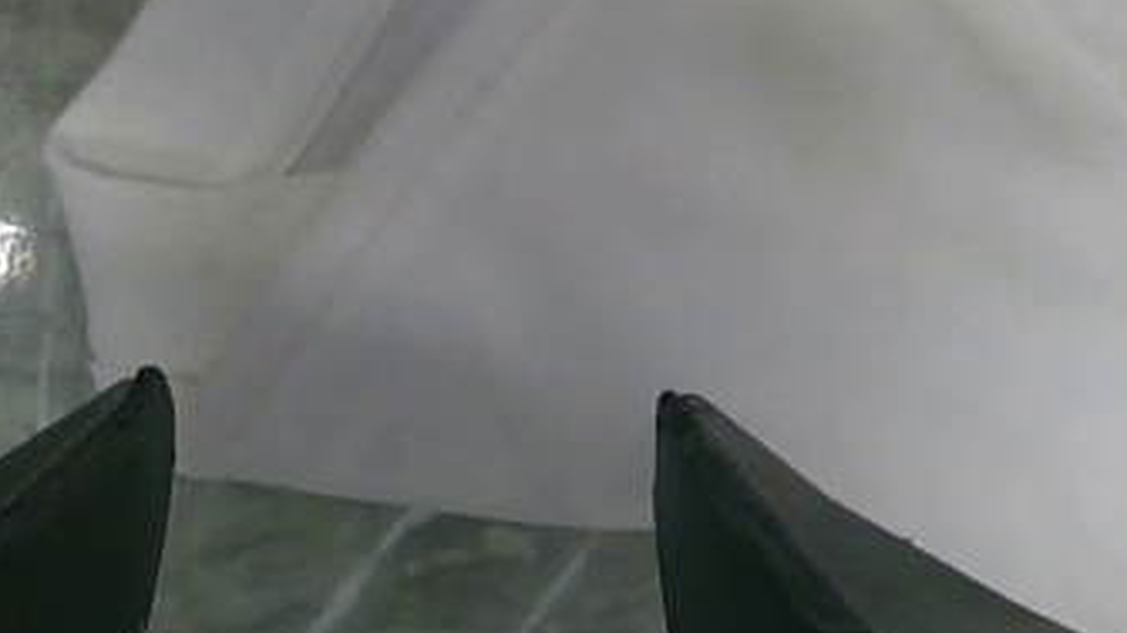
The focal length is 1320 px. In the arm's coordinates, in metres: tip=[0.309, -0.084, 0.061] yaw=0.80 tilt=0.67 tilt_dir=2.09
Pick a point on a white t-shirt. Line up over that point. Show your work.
White t-shirt: pixel (1010, 82)
Spot straight below the gripper: (354, 299)
Gap right in the image ≈ 0.104 m
Gap up in the image ≈ 0.031 m
Image right, in the arm's axes = (cos(yaw), sin(yaw)) = (cos(0.80), sin(0.80)) = (0.697, 0.717)
Image up, in the arm's axes = (-sin(yaw), cos(yaw)) = (-0.717, 0.697)
Move = gap right × image right + gap up × image up = 0.104 × (0.697, 0.717) + 0.031 × (-0.717, 0.697) = (0.050, 0.096) m
Goal = tip + move = (0.309, -0.084) + (0.050, 0.096) = (0.359, 0.012) m
Length of the move = √(0.050² + 0.096²) = 0.108 m
Lined up to begin with (within 0.02 m)? 0.108 ≥ 0.02, so no
